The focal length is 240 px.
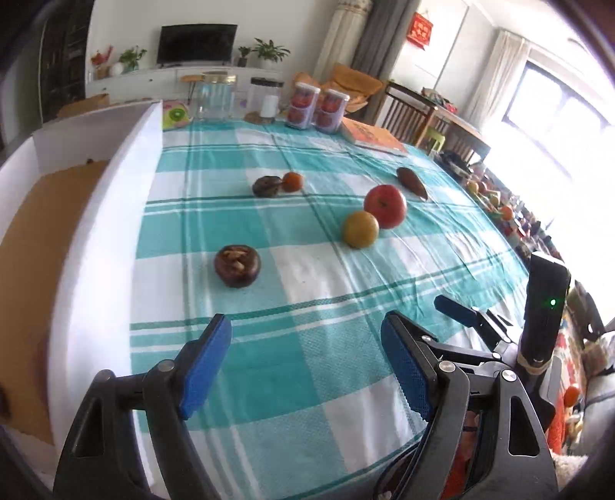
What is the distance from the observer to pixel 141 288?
19.1cm

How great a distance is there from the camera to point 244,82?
6.728 feet

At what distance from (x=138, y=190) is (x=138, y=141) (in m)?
0.058

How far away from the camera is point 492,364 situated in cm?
11.5

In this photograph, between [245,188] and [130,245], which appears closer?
[130,245]

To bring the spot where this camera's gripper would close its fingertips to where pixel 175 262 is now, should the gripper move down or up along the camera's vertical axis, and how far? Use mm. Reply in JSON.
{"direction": "up", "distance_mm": 26}

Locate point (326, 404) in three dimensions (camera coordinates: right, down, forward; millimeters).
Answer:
(18, 127, 171)

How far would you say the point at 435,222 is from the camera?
0.421 metres

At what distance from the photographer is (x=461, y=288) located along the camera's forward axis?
317 mm

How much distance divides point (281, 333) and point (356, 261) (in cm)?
13.5

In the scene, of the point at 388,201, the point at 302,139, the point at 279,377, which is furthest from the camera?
the point at 302,139

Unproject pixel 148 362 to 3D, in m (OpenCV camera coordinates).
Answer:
(-0.130, 0.090, 0.152)

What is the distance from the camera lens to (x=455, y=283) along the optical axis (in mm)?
320

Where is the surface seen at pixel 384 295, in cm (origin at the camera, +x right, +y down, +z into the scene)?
(9.4, 4.8, 26.5)

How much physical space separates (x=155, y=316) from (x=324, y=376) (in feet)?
0.530

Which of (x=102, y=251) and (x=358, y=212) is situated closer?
(x=102, y=251)

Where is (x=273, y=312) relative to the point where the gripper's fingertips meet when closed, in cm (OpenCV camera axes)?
(-2.9, 1.9, 8.8)

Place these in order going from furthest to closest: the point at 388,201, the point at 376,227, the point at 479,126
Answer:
the point at 479,126 > the point at 388,201 > the point at 376,227

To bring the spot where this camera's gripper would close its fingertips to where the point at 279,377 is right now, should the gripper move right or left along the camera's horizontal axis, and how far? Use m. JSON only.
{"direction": "left", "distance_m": 0.021}

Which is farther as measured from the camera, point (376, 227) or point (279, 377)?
point (376, 227)

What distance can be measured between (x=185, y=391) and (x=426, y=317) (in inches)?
10.90

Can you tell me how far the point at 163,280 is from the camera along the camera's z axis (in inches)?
8.05

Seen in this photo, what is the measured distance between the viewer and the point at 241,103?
19.40 inches

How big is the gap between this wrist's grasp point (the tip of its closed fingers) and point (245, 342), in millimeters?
90

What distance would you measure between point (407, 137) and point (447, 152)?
1.305 m

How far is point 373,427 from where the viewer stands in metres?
0.162

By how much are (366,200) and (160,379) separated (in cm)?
33.2
